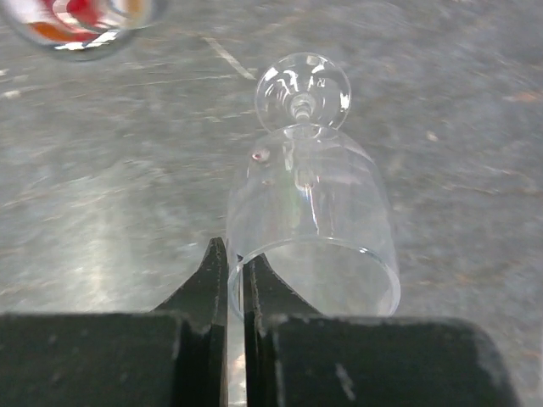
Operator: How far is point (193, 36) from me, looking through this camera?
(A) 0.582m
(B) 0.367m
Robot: B
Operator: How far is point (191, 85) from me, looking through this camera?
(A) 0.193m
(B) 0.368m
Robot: B
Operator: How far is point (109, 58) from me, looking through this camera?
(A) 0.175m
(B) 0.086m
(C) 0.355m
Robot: C
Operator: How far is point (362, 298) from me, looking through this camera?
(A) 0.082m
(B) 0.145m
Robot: B
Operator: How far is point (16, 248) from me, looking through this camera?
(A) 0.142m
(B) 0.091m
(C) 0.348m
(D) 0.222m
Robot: C
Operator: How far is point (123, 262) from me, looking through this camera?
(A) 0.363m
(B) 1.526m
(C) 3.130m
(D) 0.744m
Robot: A
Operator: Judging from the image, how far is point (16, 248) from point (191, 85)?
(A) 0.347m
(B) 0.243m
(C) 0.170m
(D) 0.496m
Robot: B
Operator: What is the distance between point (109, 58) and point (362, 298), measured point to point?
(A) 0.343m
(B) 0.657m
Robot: A
